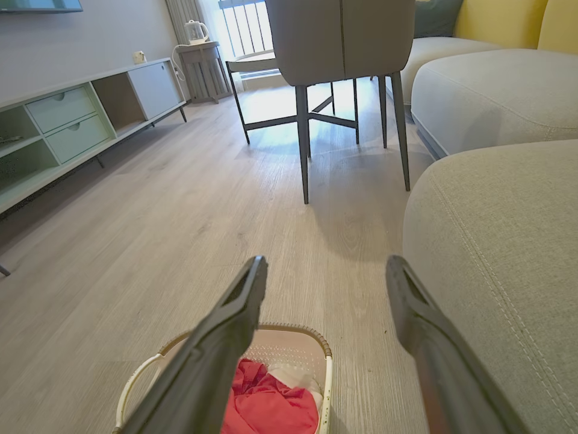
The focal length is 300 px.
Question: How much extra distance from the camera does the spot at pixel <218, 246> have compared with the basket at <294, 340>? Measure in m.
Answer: 0.520

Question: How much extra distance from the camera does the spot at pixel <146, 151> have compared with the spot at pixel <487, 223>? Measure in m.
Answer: 1.882

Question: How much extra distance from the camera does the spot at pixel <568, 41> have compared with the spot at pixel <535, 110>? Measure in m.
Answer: 0.571

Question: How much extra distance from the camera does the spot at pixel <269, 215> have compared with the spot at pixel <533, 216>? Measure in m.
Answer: 0.832

